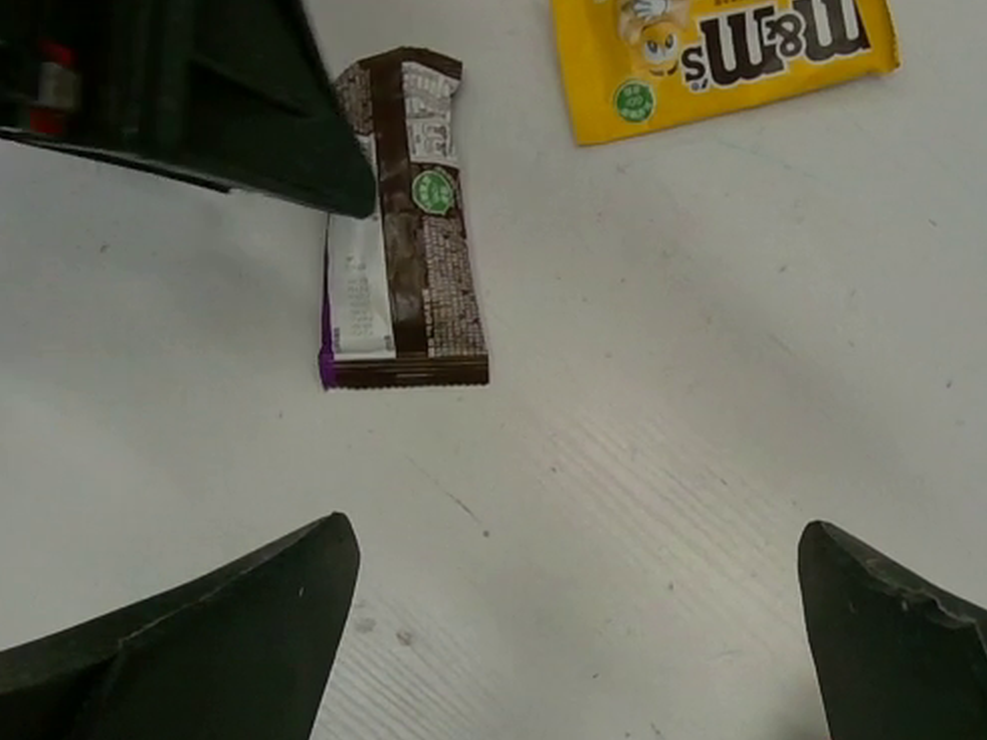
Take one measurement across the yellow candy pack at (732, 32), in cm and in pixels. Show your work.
Physical size ≈ 13.4 cm
Edge pixels: (562, 61), (887, 7)
Size in pixels = √((887 - 562)² + (61 - 7)²) = 329 px
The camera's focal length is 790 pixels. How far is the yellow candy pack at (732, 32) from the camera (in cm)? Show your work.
Distance = focal length × physical size / size in pixels = 790 × 13.4 / 329 = 32.2 cm
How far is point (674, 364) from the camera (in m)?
0.311
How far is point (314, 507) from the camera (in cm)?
29.4
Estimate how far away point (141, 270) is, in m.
0.301
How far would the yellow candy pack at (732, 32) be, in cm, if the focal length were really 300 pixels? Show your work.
Distance = focal length × physical size / size in pixels = 300 × 13.4 / 329 = 12.2 cm
